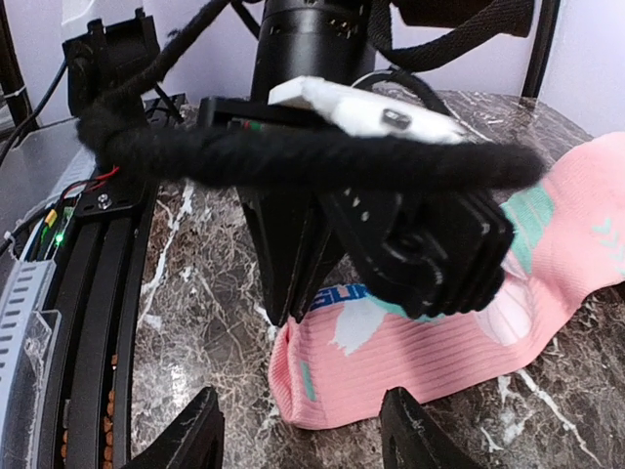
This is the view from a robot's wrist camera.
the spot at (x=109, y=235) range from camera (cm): 24.1
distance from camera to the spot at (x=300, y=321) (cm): 18.1
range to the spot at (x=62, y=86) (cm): 42.4
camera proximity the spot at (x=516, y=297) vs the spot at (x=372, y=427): spot at (x=372, y=427)
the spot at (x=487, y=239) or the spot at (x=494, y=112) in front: spot at (x=487, y=239)
